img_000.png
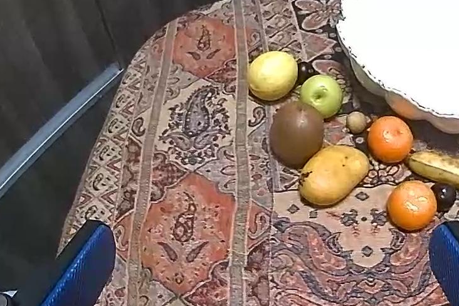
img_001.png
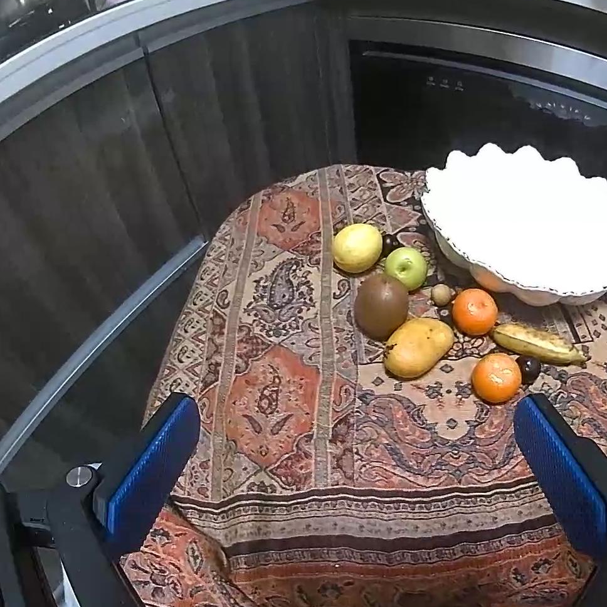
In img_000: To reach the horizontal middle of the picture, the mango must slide left.
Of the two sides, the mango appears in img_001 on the right.
